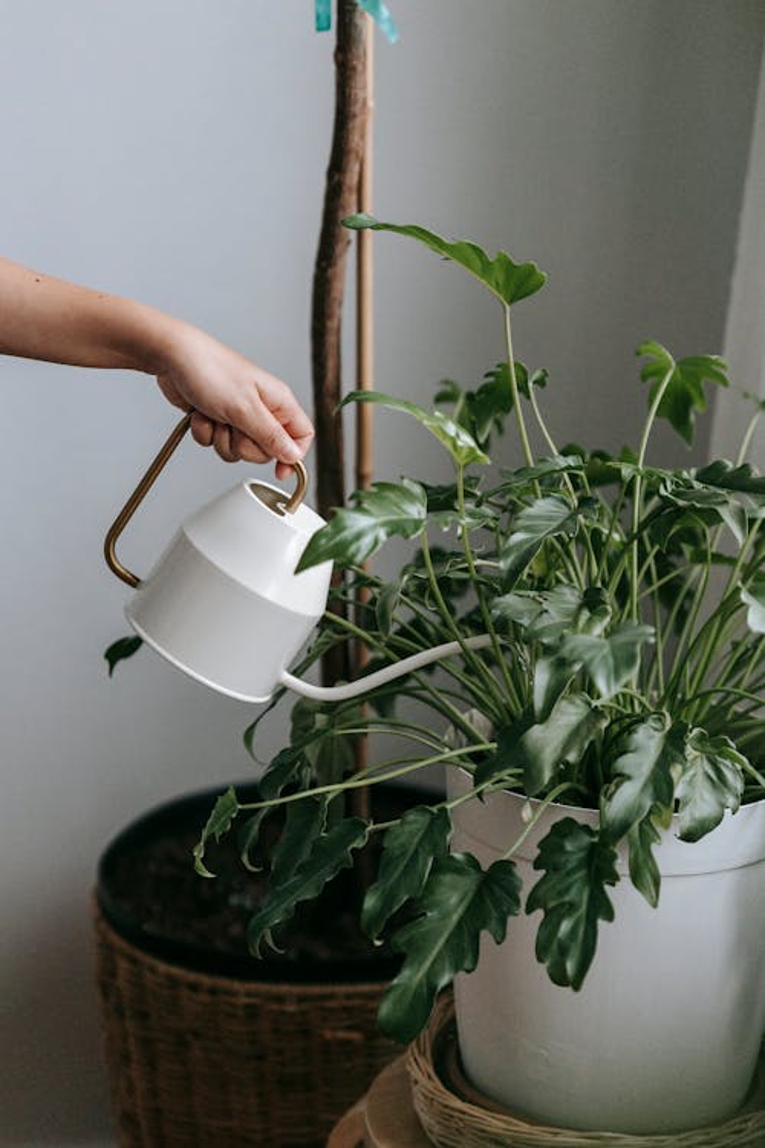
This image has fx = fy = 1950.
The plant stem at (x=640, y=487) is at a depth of 154.4 cm.
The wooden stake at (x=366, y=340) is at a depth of 193.1 cm.
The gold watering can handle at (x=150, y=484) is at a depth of 154.4 cm.
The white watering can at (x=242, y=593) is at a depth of 144.8 cm.
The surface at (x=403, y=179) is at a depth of 221.8 cm.
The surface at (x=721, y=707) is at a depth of 161.9 cm.
